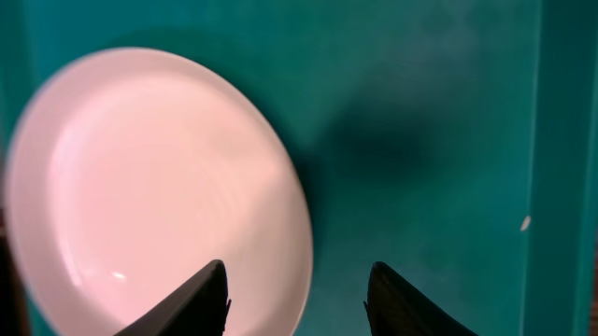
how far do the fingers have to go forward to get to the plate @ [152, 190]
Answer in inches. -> 3.0
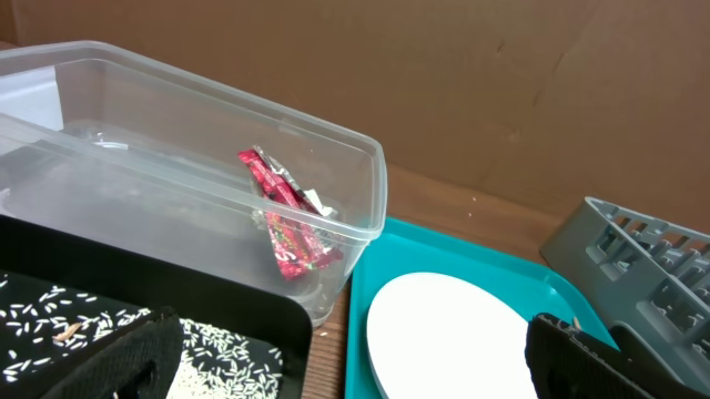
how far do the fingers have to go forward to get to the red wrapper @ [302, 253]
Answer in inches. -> 5.5
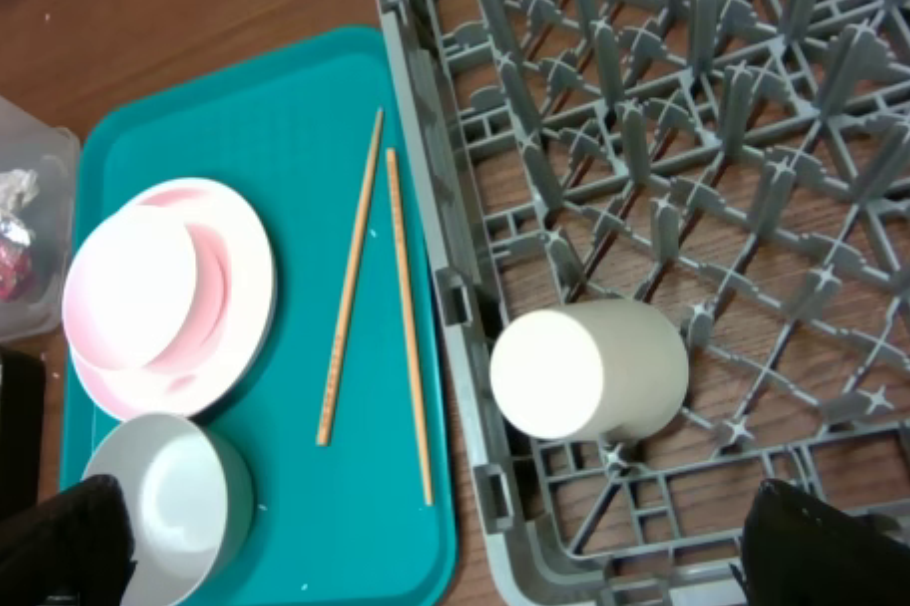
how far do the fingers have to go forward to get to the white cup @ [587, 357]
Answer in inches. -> 6.4
